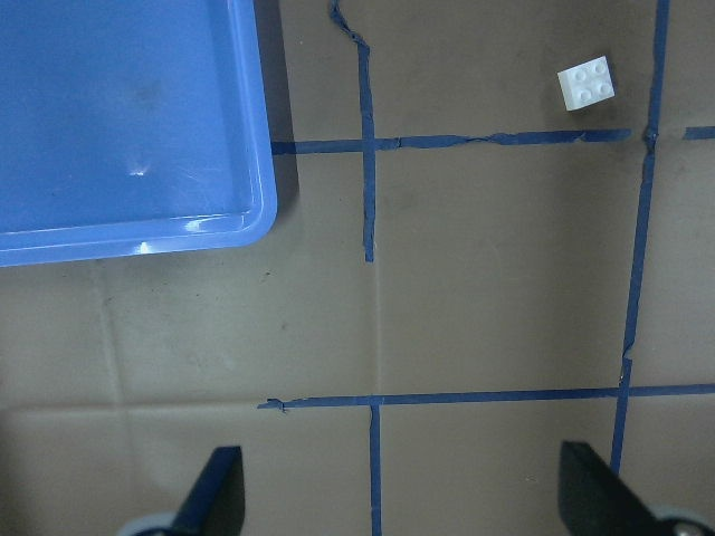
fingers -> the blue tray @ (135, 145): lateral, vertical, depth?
Left: 0.201 m, up: 0.129 m and forward: 0.292 m
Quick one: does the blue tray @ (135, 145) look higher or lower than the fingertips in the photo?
Higher
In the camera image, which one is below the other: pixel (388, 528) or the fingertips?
Pixel (388, 528)
